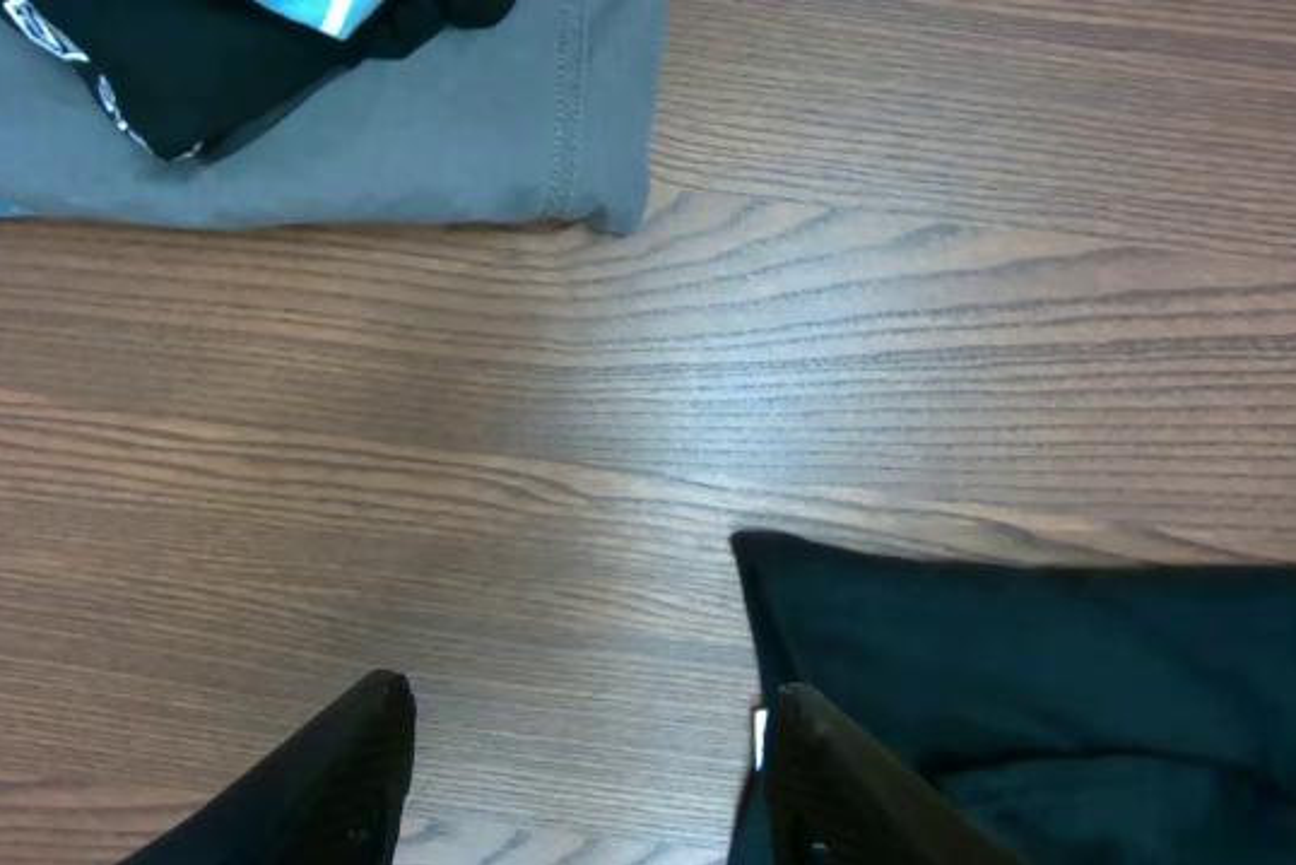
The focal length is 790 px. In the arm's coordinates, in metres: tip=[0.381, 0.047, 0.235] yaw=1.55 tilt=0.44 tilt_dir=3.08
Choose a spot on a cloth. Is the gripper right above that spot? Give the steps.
Cloth: pixel (492, 131)
Going straight down, the gripper lands at: (582, 506)
Gap right in the image ≈ -0.033 m
Gap up in the image ≈ 0.139 m
Image right, in the arm's axes = (cos(yaw), sin(yaw)) = (cos(1.55), sin(1.55)) = (0.021, 1.000)
Image up, in the arm's axes = (-sin(yaw), cos(yaw)) = (-1.000, 0.021)
Move = gap right × image right + gap up × image up = -0.033 × (0.021, 1.000) + 0.139 × (-1.000, 0.021) = (-0.140, -0.030) m
Target = tip + move = (0.381, 0.047) + (-0.140, -0.030) = (0.241, 0.017) m
Length of the move = √((-0.140)² + (-0.030)²) = 0.143 m
Lined up (within 0.02 m)? 0.143 ≥ 0.02, so no
